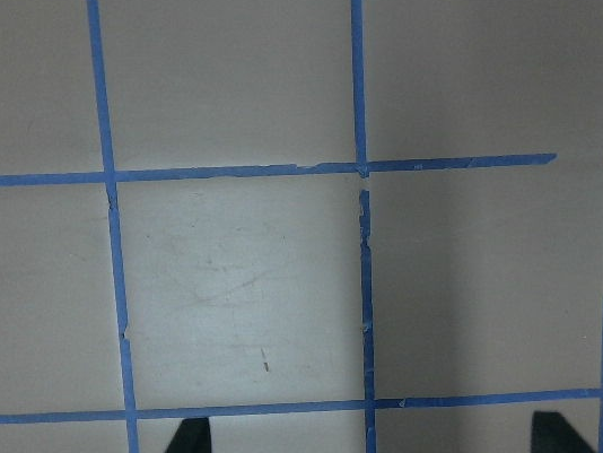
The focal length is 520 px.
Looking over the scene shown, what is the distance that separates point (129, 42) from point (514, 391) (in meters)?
0.505

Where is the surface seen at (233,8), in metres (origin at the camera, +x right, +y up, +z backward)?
(-0.062, 0.199, -0.487)

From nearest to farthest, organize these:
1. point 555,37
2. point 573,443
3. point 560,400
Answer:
point 573,443 → point 555,37 → point 560,400

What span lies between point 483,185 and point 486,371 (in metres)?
0.187

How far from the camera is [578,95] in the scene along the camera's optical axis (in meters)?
0.485

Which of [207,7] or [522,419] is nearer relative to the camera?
[207,7]

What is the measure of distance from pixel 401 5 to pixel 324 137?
139 mm

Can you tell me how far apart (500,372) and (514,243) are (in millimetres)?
132

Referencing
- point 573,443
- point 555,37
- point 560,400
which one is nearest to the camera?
point 573,443

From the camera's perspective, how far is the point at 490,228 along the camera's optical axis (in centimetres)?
50.2

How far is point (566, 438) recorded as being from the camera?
12.3cm

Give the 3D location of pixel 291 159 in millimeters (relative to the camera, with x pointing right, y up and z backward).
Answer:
(-9, 63, -501)

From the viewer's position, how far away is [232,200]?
508 mm

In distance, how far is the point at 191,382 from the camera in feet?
1.740

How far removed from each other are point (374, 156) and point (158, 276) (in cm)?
24.0

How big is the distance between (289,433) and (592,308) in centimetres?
33.0

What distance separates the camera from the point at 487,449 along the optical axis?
52.8 centimetres

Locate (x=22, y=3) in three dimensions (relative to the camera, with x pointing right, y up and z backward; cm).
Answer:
(-25.5, 20.3, -49.4)

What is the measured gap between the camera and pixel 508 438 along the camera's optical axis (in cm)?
52.6

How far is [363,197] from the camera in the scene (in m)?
0.503

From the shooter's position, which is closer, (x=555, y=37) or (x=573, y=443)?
(x=573, y=443)

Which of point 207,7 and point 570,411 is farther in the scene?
point 570,411

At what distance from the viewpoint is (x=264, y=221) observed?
1.671 ft
